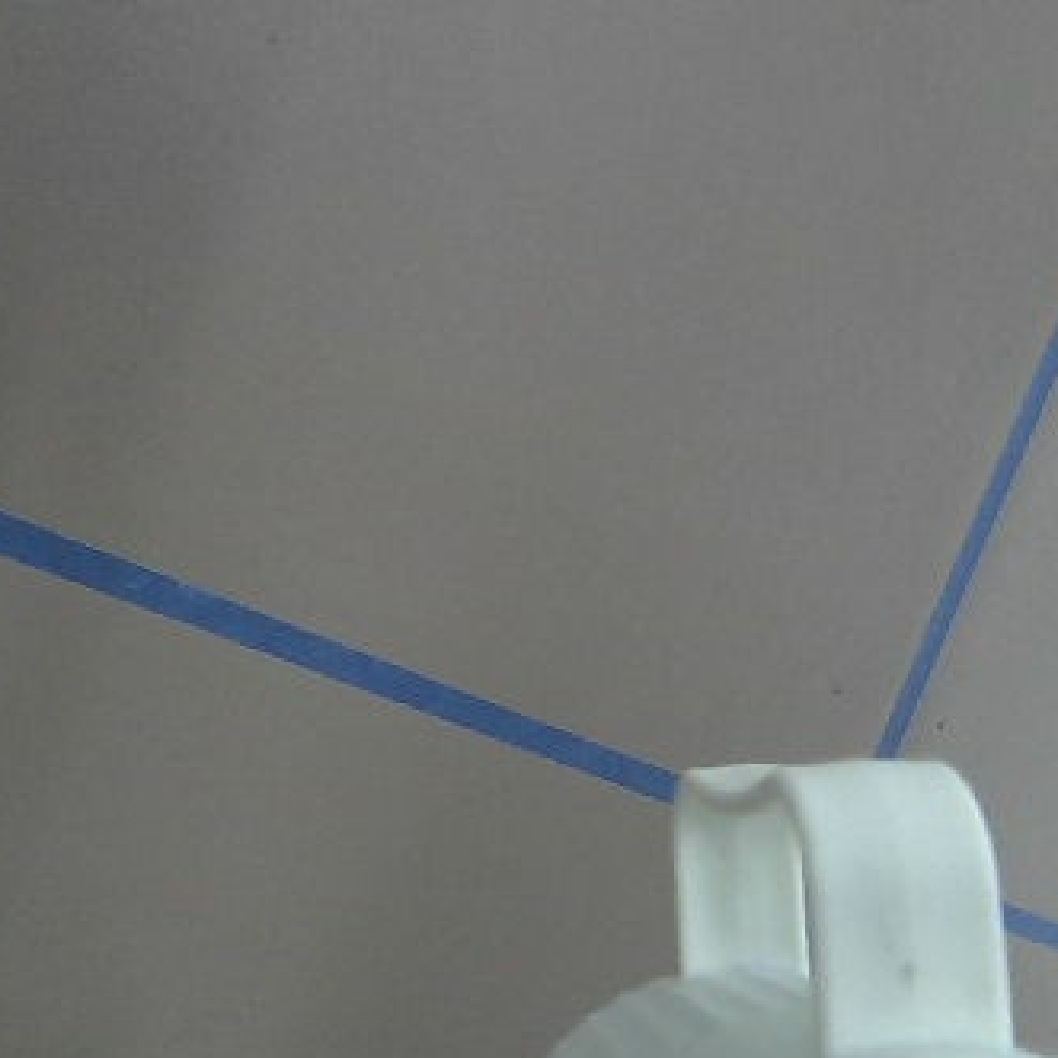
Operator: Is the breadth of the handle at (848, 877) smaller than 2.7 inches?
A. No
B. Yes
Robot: B
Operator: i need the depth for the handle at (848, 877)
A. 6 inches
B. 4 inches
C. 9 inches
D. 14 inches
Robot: A
